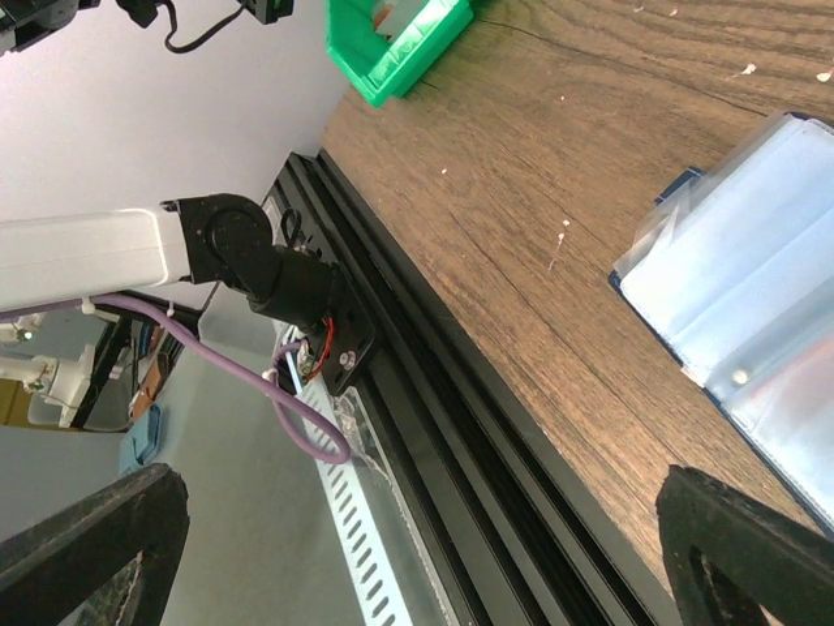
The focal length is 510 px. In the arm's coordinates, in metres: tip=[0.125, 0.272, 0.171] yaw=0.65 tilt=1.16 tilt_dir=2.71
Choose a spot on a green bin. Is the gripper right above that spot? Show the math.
Green bin: pixel (381, 68)
Spot straight below the gripper: (730, 544)
Offset right in the picture ~ -0.159 m
Offset up in the picture ~ 0.387 m
Picture right, in the arm's axes = (cos(yaw), sin(yaw)) = (cos(0.65), sin(0.65)) = (0.796, 0.605)
Picture up, in the arm's axes = (-sin(yaw), cos(yaw)) = (-0.605, 0.796)
Move = offset right * picture right + offset up * picture up = -0.159 * (0.796, 0.605) + 0.387 * (-0.605, 0.796) = (-0.361, 0.212) m
Goal = tip + move = (0.125, 0.272) + (-0.361, 0.212) = (-0.236, 0.484) m
Distance to move = sqrt((-0.361)**2 + 0.212**2) = 0.419 m
Lined up (within 0.02 m)? 0.419 >= 0.02, so no
